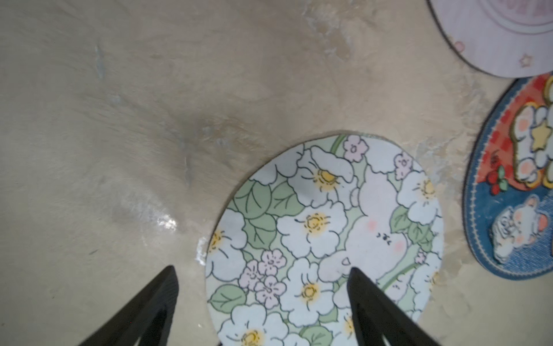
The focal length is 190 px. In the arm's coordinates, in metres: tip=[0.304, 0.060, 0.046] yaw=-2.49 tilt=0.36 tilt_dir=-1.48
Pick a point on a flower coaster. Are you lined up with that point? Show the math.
Flower coaster: pixel (323, 227)
Where the gripper would land: (262, 247)
Gap right in the image ≈ 0.041 m
Gap up in the image ≈ 0.008 m
Image right, in the arm's axes = (cos(yaw), sin(yaw)) = (cos(-2.49), sin(-2.49)) = (-0.795, -0.606)
Image up, in the arm's axes = (-sin(yaw), cos(yaw)) = (0.606, -0.795)
Move = gap right × image right + gap up × image up = 0.041 × (-0.795, -0.606) + 0.008 × (0.606, -0.795) = (-0.028, -0.031) m
Target = tip + move = (0.304, 0.060) + (-0.028, -0.031) = (0.276, 0.029) m
Length of the move = √((-0.028)² + (-0.031)²) = 0.042 m
Lined up (within 0.02 m)? 0.042 ≥ 0.02, so no
